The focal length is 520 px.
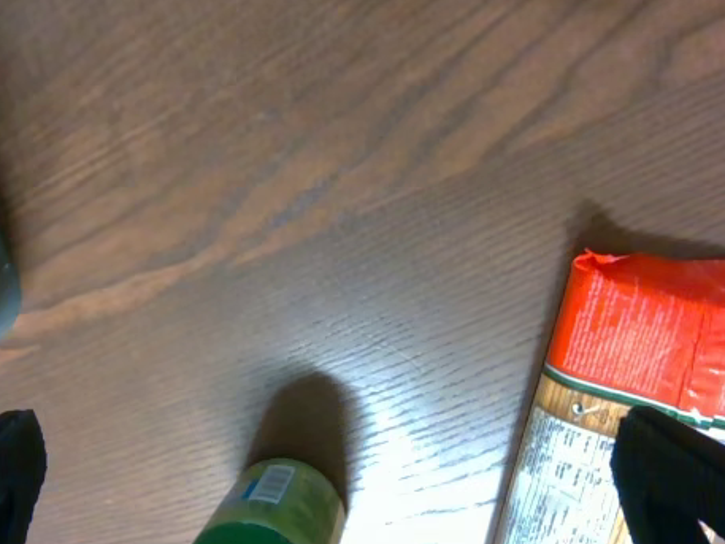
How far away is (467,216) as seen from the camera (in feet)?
0.816

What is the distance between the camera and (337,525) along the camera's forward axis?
272 millimetres

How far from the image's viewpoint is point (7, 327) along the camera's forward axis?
0.304 meters

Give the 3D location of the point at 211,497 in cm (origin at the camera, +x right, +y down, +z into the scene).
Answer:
(-9.1, 13.6, 30.5)

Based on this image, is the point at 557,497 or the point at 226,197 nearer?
the point at 557,497

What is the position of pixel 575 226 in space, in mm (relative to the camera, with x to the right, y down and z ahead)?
(97, -21, 241)

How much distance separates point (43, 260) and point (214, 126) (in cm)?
13.8

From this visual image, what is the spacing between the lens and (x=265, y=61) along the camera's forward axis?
0.251 meters

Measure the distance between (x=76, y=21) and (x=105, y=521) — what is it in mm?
303

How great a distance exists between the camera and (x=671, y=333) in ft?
0.696

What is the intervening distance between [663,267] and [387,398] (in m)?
0.142

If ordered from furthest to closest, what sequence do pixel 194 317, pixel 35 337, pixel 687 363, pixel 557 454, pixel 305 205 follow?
pixel 35 337, pixel 194 317, pixel 305 205, pixel 557 454, pixel 687 363

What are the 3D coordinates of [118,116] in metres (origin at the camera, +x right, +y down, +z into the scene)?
(-0.133, -0.085, 0.271)

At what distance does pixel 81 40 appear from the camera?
10.49 inches

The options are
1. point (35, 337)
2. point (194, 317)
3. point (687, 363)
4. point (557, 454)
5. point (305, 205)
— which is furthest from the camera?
point (35, 337)

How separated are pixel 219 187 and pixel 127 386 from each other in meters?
0.135

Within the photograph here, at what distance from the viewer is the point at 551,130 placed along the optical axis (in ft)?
0.771

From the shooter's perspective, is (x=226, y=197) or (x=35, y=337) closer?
(x=226, y=197)

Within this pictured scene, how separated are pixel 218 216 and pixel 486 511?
0.692 ft

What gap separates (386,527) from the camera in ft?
0.944

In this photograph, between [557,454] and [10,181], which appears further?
[10,181]

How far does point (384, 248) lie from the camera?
0.259 m
